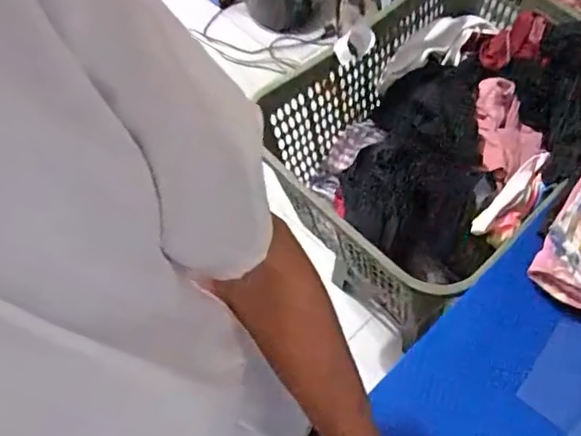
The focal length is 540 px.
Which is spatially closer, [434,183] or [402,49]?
[434,183]

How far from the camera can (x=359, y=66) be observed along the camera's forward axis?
93.1 centimetres

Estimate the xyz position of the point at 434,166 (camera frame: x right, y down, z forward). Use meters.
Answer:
(0.234, -0.083, 0.836)

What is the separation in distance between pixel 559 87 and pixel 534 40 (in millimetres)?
88

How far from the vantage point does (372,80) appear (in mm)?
991

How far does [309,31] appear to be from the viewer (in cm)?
188.4

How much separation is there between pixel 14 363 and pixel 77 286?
3.2 cm

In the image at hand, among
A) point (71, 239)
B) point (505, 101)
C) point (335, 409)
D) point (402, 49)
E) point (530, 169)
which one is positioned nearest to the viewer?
point (71, 239)

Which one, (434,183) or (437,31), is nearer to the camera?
(434,183)

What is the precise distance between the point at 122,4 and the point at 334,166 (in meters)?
0.807

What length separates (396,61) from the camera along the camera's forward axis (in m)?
0.980

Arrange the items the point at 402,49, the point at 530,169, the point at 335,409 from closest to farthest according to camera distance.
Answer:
1. the point at 335,409
2. the point at 530,169
3. the point at 402,49

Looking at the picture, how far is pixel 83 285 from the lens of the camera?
224 mm

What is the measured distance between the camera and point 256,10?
1.938 meters

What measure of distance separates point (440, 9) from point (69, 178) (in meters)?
0.939

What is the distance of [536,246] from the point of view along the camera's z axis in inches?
23.63

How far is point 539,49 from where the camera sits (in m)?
0.849

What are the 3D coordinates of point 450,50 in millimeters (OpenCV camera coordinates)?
(299, -310, 968)

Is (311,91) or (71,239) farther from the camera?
(311,91)

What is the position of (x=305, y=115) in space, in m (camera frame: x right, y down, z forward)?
(0.034, -0.170, 0.917)

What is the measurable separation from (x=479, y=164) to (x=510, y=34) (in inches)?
9.88

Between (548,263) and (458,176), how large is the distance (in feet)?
0.941

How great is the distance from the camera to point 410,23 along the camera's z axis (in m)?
0.931
